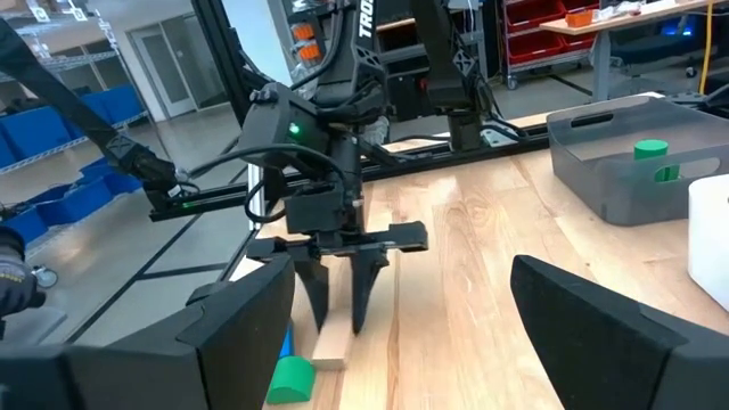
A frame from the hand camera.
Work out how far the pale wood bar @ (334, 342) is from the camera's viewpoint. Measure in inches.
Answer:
about 13.2 in
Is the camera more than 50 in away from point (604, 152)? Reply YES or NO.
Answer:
NO
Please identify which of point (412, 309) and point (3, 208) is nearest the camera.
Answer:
point (412, 309)
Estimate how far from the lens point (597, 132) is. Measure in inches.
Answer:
about 20.4 in
